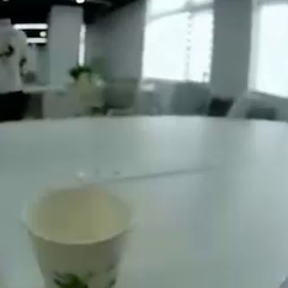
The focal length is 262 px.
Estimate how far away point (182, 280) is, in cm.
21.7
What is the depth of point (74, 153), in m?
0.552
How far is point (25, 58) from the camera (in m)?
2.237
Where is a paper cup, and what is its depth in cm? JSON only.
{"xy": [77, 251], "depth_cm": 13.9}
